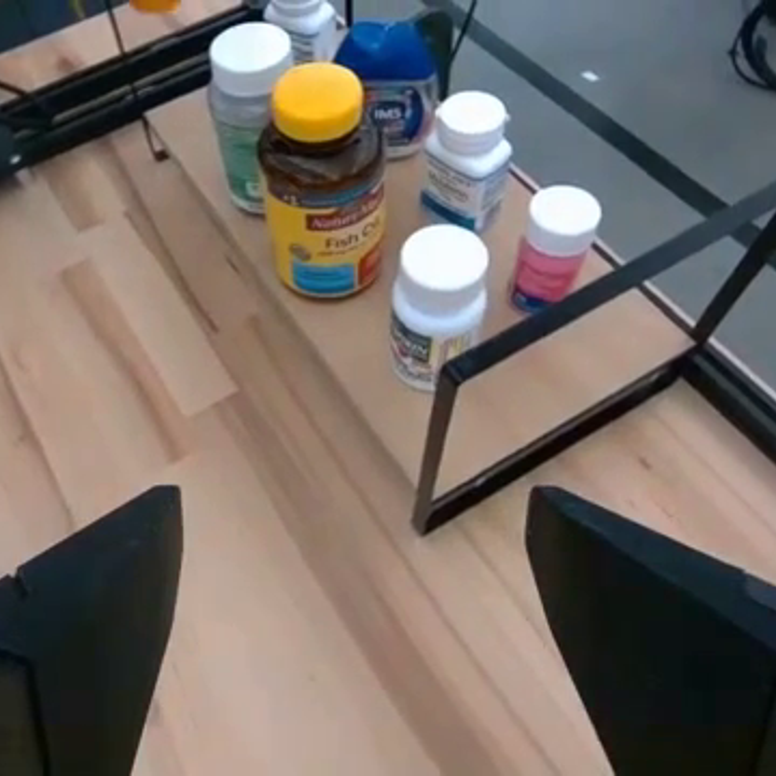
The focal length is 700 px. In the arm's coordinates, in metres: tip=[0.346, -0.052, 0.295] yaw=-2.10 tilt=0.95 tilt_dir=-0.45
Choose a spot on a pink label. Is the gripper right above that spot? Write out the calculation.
Pink label: at (548, 268)
Going straight down, the gripper lands at: (381, 750)
Error right in the image ≈ 0.110 m
Error up in the image ≈ 0.234 m
Image right, in the arm's axes = (cos(yaw), sin(yaw)) = (cos(-2.10), sin(-2.10)) = (-0.505, -0.863)
Image up, in the arm's axes = (-sin(yaw), cos(yaw)) = (0.863, -0.505)
Move = error right × image right + error up × image up = 0.110 × (-0.505, -0.863) + 0.234 × (0.863, -0.505) = (0.146, -0.213) m
Goal = tip + move = (0.346, -0.052) + (0.146, -0.213) = (0.492, -0.265) m
Length of the move = √(0.146² + (-0.213)²) = 0.258 m
Lined up (within 0.02 m)? 0.258 ≥ 0.02, so no
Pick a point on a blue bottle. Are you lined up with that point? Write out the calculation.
Blue bottle: at (391, 80)
Going straight down, the gripper lands at: (381, 750)
Error right in the image ≈ 0.031 m
Error up in the image ≈ 0.385 m
Image right, in the arm's axes = (cos(yaw), sin(yaw)) = (cos(-2.10), sin(-2.10)) = (-0.505, -0.863)
Image up, in the arm's axes = (-sin(yaw), cos(yaw)) = (0.863, -0.505)
Move = error right × image right + error up × image up = 0.031 × (-0.505, -0.863) + 0.385 × (0.863, -0.505) = (0.317, -0.221) m
Goal = tip + move = (0.346, -0.052) + (0.317, -0.221) = (0.663, -0.273) m
Length of the move = √(0.317² + (-0.221)²) = 0.386 m
Lined up (within 0.02 m)? 0.386 ≥ 0.02, so no
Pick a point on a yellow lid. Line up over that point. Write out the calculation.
Yellow lid: at (317, 102)
Going straight down, the gripper lands at: (381, 750)
Error right in the image ≈ -0.014 m
Error up in the image ≈ 0.279 m
Image right, in the arm's axes = (cos(yaw), sin(yaw)) = (cos(-2.10), sin(-2.10)) = (-0.505, -0.863)
Image up, in the arm's axes = (-sin(yaw), cos(yaw)) = (0.863, -0.505)
Move = error right × image right + error up × image up = -0.014 × (-0.505, -0.863) + 0.279 × (0.863, -0.505) = (0.248, -0.129) m
Goal = tip + move = (0.346, -0.052) + (0.248, -0.129) = (0.594, -0.181) m
Length of the move = √(0.248² + (-0.129)²) = 0.280 m
Lined up to begin with (within 0.02 m)? 0.280 ≥ 0.02, so no
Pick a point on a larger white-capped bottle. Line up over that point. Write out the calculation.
Larger white-capped bottle: at (251, 108)
Going straight down, the gripper lands at: (381, 750)
Error right in the image ≈ -0.058 m
Error up in the image ≈ 0.335 m
Image right, in the arm's axes = (cos(yaw), sin(yaw)) = (cos(-2.10), sin(-2.10)) = (-0.505, -0.863)
Image up, in the arm's axes = (-sin(yaw), cos(yaw)) = (0.863, -0.505)
Move = error right × image right + error up × image up = -0.058 × (-0.505, -0.863) + 0.335 × (0.863, -0.505) = (0.318, -0.119) m
Goal = tip + move = (0.346, -0.052) + (0.318, -0.119) = (0.664, -0.171) m
Length of the move = √(0.318² + (-0.119)²) = 0.340 m
Lined up to begin with (within 0.02 m)? 0.340 ≥ 0.02, so no
